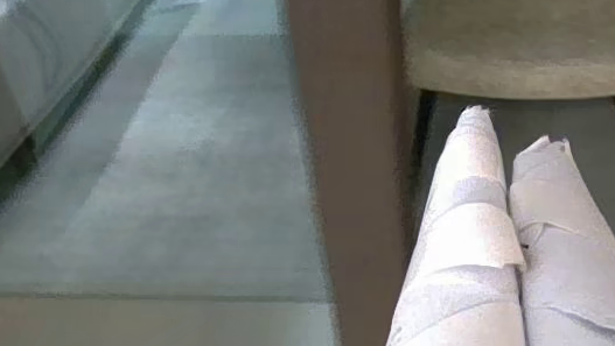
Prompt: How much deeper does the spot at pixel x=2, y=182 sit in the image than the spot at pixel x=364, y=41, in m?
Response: 0.168 m

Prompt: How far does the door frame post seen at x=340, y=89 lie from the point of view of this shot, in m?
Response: 0.605 m

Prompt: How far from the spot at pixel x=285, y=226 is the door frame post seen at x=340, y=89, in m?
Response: 0.168 m

